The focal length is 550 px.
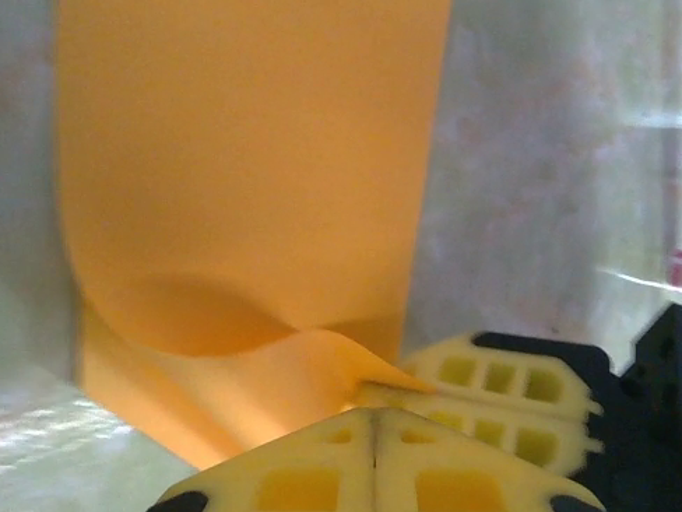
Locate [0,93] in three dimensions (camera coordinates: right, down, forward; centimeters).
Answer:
(-5.7, -2.8, 9.4)

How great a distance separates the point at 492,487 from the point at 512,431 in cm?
7.5

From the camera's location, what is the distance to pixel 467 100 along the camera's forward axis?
0.182 meters

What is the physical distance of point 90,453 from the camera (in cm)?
11.7

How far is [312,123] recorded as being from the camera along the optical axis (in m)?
0.139

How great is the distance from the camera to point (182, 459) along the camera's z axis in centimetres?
13.2

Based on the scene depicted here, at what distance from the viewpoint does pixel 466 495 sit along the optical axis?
73 mm

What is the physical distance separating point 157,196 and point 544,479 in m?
0.089

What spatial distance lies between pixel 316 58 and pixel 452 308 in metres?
0.103

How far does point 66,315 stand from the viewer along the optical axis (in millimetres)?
108

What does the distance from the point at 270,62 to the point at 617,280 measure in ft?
0.848

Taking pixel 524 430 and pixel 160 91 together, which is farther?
pixel 524 430

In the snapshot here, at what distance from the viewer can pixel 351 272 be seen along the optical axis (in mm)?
159

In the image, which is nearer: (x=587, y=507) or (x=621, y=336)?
(x=587, y=507)

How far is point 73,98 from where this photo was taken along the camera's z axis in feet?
0.332

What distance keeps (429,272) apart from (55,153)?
0.119m

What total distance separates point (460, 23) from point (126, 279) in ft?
0.419

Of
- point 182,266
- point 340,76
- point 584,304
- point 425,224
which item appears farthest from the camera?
point 584,304

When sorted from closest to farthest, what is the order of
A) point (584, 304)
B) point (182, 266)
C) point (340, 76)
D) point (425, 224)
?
point (182, 266) → point (340, 76) → point (425, 224) → point (584, 304)

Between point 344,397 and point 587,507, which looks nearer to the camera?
point 587,507

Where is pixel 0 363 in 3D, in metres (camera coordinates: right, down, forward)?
(-0.061, 0.019, 0.102)

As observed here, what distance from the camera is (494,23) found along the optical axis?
7.23 inches

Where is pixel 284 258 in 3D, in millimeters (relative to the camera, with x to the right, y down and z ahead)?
(-14, 0, 141)
